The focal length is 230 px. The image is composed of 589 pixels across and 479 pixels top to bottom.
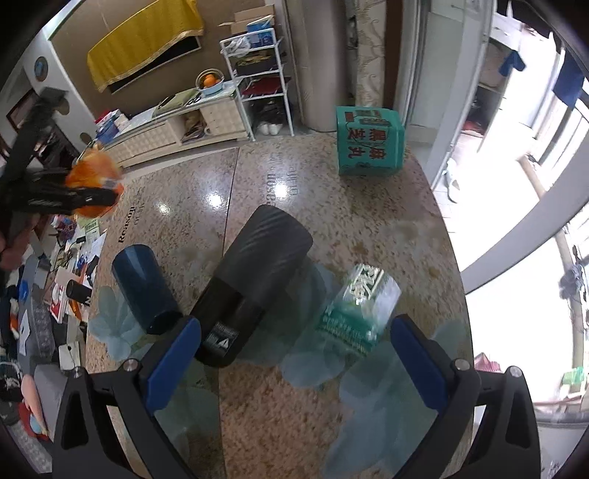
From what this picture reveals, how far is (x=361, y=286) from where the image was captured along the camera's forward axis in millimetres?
209

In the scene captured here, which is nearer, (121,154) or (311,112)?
(311,112)

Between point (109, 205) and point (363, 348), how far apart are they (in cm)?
30.4

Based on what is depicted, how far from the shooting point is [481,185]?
1174mm

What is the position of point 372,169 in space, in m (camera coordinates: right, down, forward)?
(0.107, -0.116, 0.295)

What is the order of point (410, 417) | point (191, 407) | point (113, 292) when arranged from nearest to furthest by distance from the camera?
point (410, 417), point (191, 407), point (113, 292)

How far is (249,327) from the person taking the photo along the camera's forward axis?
0.219 meters

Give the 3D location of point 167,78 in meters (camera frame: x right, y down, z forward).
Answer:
(-1.122, -1.490, 1.278)

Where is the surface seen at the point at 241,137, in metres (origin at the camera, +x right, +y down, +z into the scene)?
(-0.431, -0.881, 1.570)

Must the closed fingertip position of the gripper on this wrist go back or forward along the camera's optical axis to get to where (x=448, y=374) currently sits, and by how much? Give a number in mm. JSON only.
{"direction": "back", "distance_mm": 67}

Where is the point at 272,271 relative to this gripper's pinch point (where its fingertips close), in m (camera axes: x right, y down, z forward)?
(-0.026, -0.017, 0.094)

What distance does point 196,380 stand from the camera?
0.787ft

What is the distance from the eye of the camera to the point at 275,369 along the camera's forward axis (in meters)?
0.239

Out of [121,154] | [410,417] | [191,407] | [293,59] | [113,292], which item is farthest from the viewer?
[121,154]

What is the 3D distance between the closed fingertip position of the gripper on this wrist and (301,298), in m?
0.144

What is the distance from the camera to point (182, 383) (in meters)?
0.239

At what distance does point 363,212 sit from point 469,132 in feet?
5.892

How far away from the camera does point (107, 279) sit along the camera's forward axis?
1.077 ft

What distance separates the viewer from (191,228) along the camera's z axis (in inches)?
13.46

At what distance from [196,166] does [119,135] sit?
193.5 cm

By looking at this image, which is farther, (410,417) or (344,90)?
(344,90)

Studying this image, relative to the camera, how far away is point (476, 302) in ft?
2.199

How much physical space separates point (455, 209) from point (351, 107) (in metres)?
1.240

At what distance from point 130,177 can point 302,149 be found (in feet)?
7.260

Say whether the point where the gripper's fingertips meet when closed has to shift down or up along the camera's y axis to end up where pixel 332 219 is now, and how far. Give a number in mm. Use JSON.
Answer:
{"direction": "up", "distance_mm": 81}

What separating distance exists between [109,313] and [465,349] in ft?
1.855

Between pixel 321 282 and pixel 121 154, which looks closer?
pixel 321 282
